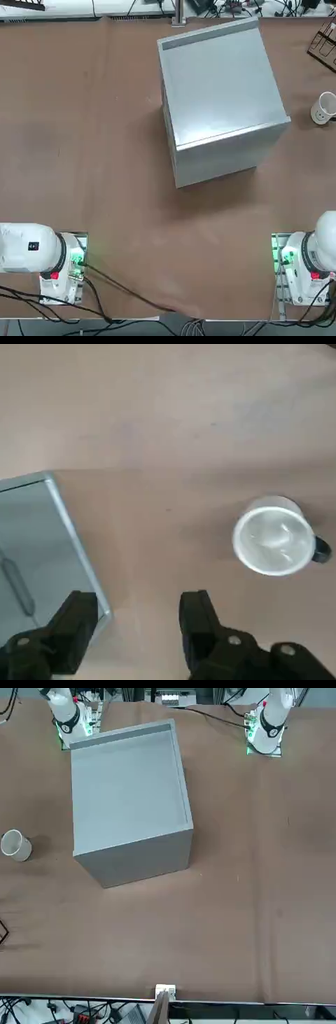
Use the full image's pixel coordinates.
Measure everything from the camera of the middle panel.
Work out how far the spot at pixel (295, 373) is from the camera's viewpoint. Answer: 363 mm.
Where along the depth axis is the cup at (273, 540), counting from the camera? Answer: 433 mm.
In this image, which is closer: the spot at pixel (115, 404) or the spot at pixel (290, 418)? Answer: The spot at pixel (290, 418).
How big is the depth gap between the spot at pixel (93, 522) and the spot at pixel (24, 525)? Answer: 78 mm.
